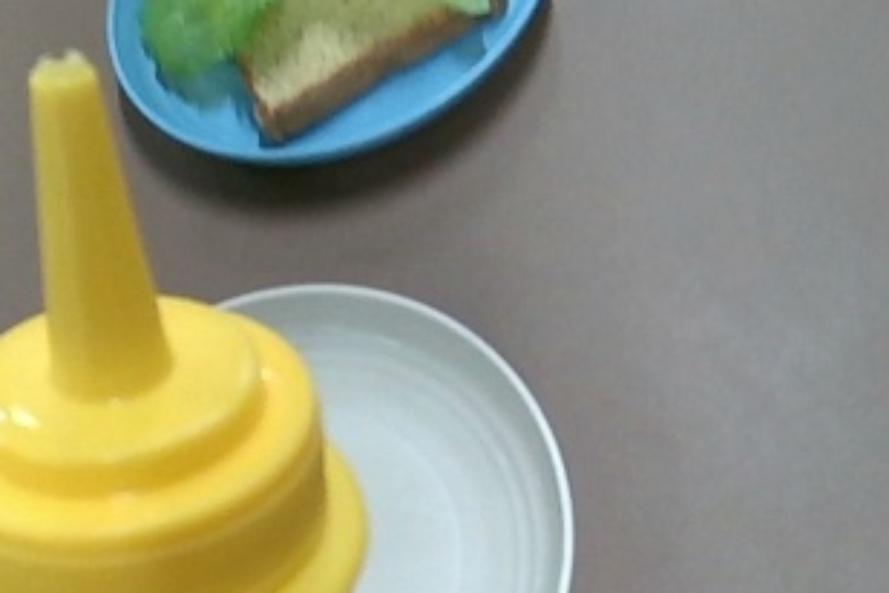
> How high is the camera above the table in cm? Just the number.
37.6
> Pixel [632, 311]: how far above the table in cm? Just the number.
0.0
